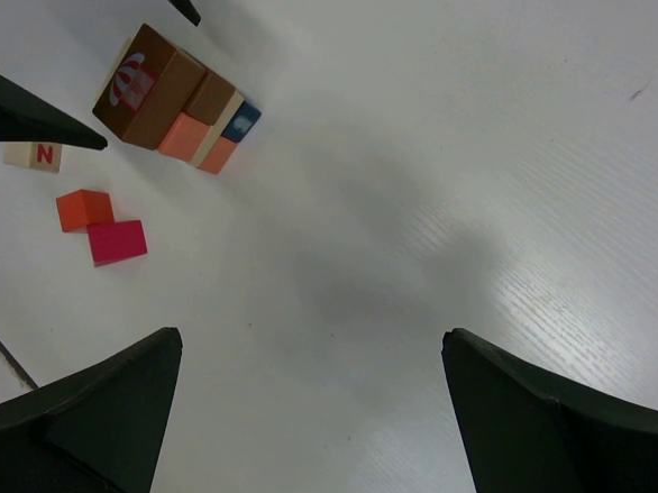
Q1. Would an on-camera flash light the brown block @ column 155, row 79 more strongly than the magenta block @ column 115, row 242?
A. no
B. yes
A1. B. yes

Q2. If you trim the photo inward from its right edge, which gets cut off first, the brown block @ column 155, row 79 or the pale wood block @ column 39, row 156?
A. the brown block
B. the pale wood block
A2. A. the brown block

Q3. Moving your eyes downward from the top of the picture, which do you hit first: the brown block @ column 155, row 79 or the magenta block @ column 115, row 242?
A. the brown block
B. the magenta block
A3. A. the brown block

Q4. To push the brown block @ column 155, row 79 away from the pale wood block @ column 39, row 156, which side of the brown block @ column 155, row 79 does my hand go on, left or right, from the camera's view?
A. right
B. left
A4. B. left

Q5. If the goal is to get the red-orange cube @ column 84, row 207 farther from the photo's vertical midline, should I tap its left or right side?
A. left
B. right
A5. B. right

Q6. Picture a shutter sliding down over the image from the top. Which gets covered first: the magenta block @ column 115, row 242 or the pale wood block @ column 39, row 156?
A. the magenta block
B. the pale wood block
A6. B. the pale wood block

